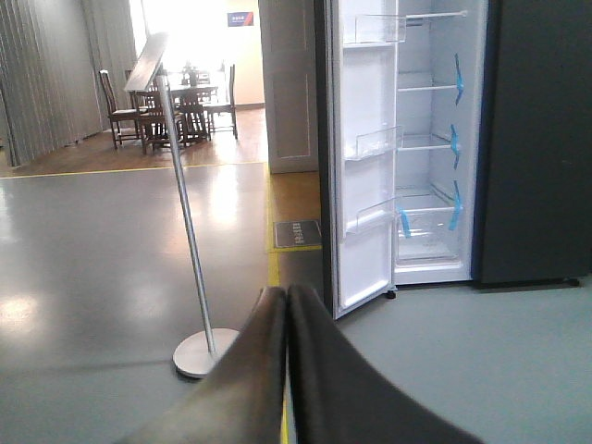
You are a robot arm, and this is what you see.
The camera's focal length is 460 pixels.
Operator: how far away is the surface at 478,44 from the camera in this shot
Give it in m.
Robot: approx. 1.76 m
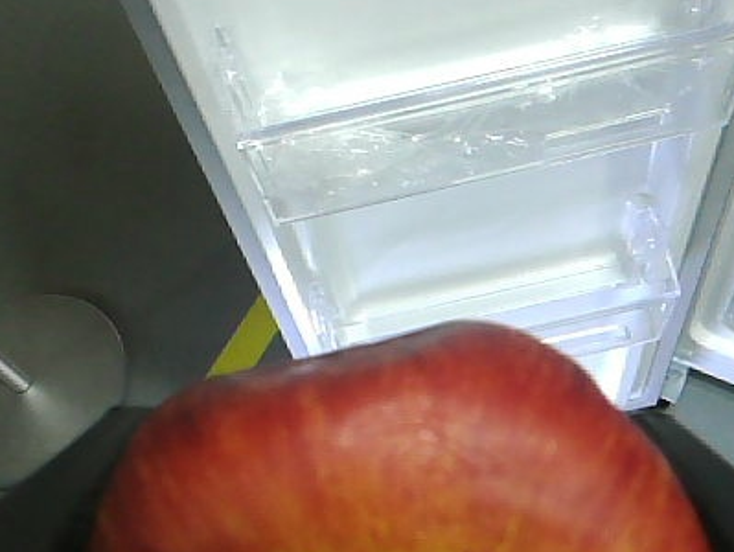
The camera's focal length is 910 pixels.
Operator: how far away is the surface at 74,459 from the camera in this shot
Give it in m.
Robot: approx. 0.10 m
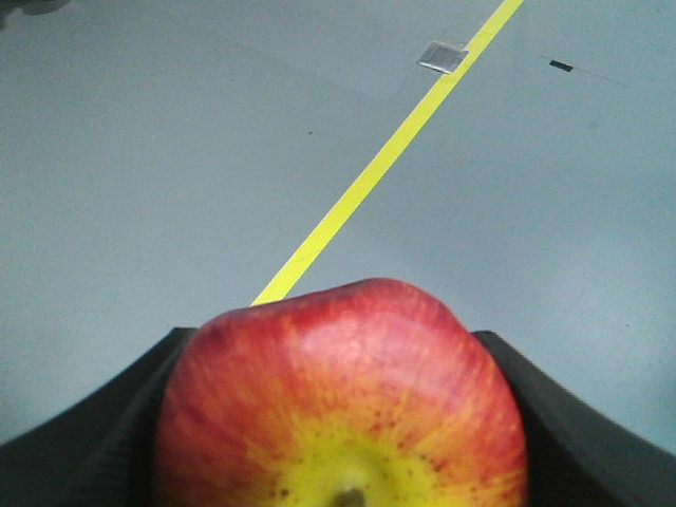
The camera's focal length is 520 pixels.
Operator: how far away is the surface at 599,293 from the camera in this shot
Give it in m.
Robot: approx. 1.15 m
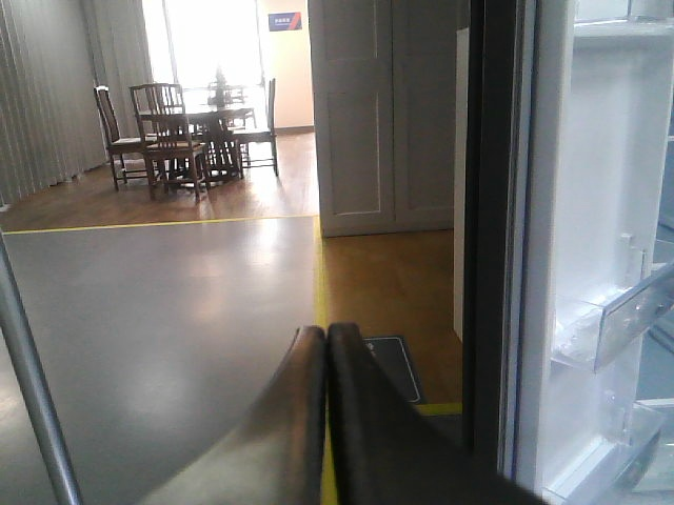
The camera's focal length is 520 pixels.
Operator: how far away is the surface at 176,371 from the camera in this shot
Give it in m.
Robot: approx. 1.98 m
